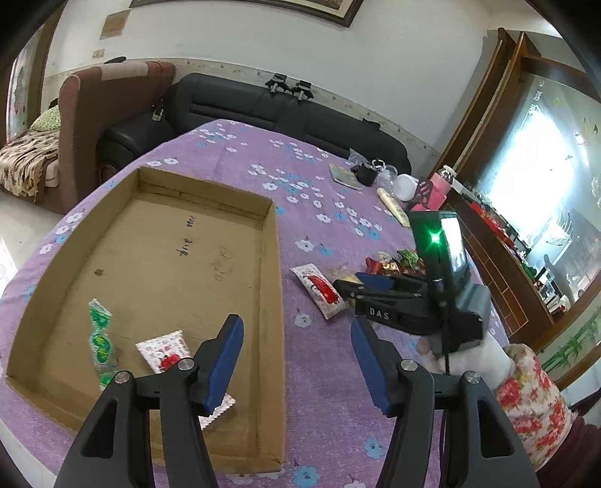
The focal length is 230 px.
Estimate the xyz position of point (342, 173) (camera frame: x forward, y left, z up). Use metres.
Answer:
(0.600, -0.126, 0.237)

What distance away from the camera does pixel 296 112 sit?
4.211ft

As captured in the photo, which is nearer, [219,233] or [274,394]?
[274,394]

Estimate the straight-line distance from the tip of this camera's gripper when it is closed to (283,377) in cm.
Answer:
4.7

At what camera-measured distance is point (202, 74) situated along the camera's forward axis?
1.15 meters

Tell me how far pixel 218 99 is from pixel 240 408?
1629mm

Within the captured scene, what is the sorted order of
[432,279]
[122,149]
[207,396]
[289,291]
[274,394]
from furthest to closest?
[122,149] > [289,291] > [432,279] > [274,394] > [207,396]

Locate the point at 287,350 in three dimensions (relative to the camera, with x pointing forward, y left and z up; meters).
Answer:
(0.200, 0.009, -0.084)

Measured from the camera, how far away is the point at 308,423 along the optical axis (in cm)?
15.4

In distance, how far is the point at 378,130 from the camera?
1.46 m

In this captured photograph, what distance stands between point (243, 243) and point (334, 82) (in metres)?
1.68

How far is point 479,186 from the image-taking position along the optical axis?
47.37 inches

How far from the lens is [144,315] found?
15.9 centimetres

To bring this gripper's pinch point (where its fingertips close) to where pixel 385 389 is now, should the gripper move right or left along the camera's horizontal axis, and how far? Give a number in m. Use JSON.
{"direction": "right", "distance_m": 0.031}

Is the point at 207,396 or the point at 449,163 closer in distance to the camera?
the point at 207,396

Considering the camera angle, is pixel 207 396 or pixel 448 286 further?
pixel 448 286

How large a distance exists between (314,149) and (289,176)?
28.4 centimetres

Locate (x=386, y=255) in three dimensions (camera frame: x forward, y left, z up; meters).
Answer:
(0.359, -0.147, 0.006)

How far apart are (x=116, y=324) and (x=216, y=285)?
0.11m

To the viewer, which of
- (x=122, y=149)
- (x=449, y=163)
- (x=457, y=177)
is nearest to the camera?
(x=122, y=149)

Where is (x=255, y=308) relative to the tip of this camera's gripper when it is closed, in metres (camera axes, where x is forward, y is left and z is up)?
(0.087, 0.040, -0.013)

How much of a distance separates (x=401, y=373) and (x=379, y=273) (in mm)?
252

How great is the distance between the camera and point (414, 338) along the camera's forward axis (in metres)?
0.27

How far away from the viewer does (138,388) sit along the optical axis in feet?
0.20

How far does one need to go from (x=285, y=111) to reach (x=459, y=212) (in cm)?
127.8

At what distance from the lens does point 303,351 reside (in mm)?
206

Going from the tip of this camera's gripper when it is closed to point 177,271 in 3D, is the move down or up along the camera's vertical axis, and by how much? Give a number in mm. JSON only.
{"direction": "up", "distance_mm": 22}
